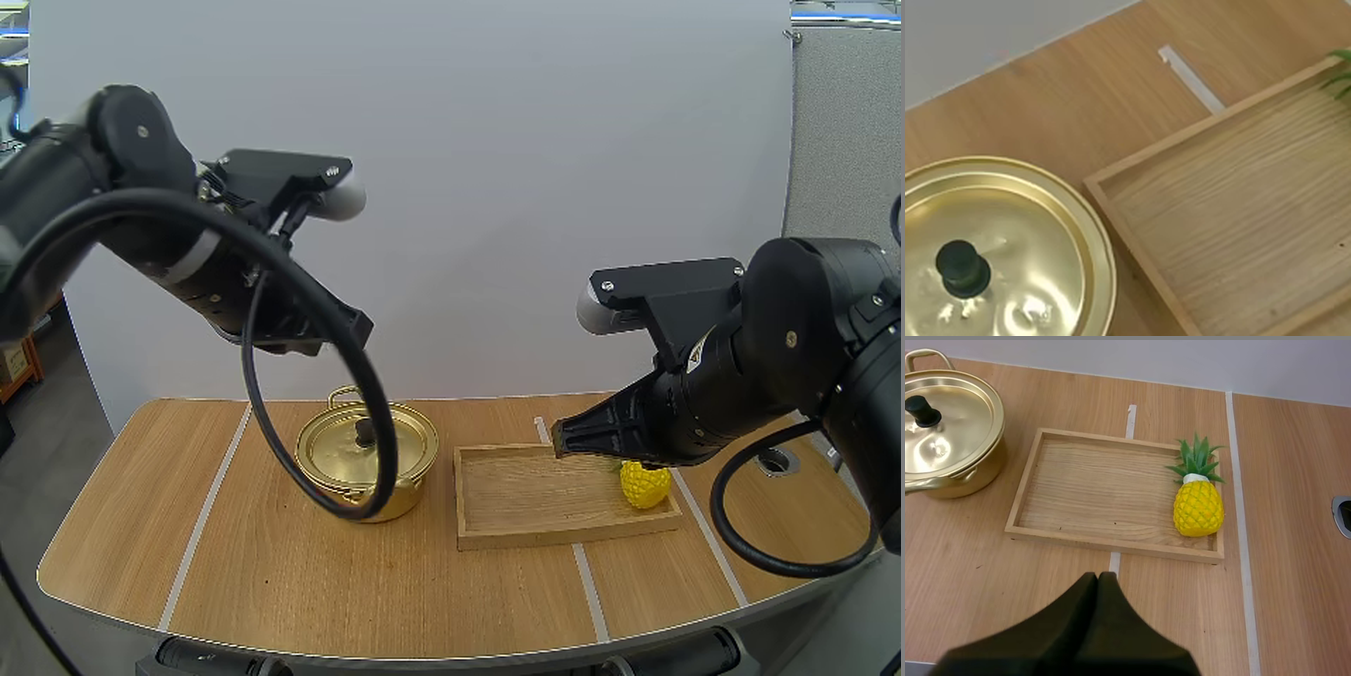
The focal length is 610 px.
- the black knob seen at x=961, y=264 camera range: 30.5 cm
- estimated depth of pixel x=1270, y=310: 39.4 cm
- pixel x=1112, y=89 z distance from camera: 50.6 cm
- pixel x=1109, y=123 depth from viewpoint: 48.6 cm
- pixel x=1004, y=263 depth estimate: 33.5 cm
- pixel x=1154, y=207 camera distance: 43.4 cm
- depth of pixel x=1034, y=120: 48.7 cm
